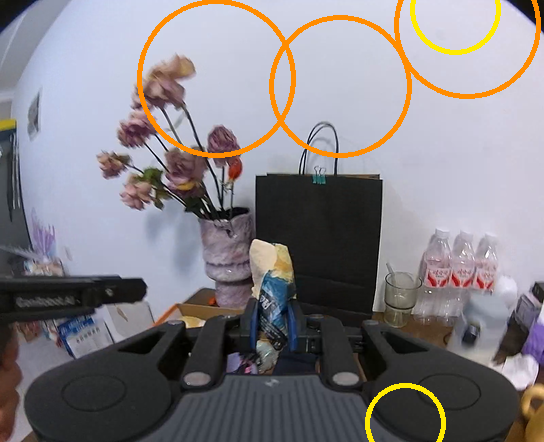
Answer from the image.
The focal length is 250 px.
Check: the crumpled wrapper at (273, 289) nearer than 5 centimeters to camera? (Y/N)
N
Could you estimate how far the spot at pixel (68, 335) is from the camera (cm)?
108 centimeters
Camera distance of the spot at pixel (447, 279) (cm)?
44 centimeters
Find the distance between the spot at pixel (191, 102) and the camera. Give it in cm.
57 centimeters
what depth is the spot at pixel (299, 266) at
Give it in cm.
50 centimeters
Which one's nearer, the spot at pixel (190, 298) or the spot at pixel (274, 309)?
The spot at pixel (274, 309)
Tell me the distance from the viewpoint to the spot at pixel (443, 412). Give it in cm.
4 centimeters
